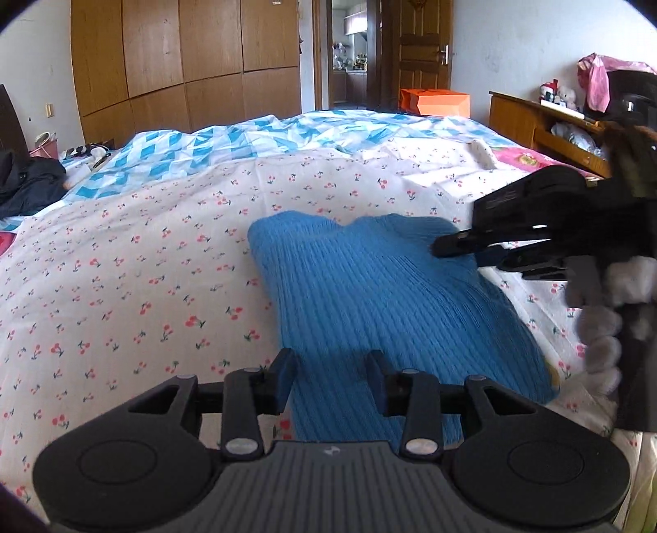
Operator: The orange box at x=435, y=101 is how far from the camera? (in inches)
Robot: It's 39.8 in away.
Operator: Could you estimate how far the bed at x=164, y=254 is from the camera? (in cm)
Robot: Estimated at 32.9 cm.
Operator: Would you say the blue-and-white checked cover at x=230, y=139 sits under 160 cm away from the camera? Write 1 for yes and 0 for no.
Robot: 1
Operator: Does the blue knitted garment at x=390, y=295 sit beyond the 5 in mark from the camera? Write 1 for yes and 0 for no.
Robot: 1
